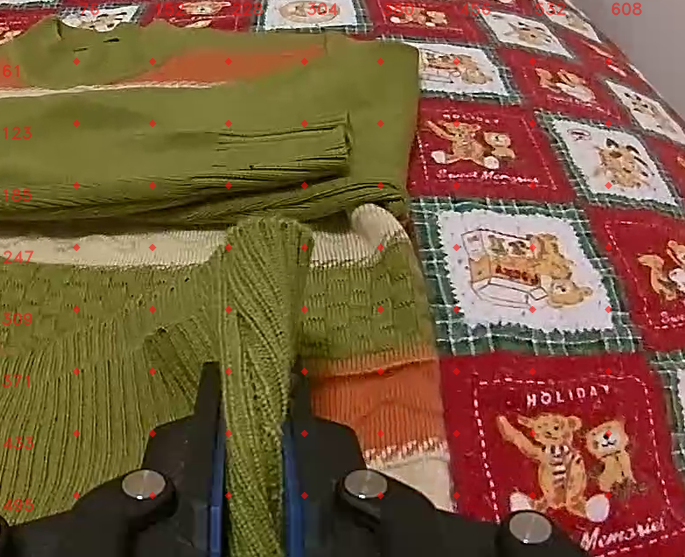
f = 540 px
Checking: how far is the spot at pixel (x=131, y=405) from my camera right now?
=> 147 mm
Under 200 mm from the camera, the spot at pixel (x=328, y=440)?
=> yes
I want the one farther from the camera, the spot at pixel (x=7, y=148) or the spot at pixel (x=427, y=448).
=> the spot at pixel (x=7, y=148)
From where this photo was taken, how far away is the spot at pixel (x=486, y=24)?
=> 391 mm
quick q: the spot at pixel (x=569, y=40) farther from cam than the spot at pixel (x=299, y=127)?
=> yes
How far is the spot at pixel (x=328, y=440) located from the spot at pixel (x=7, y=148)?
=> 222 mm
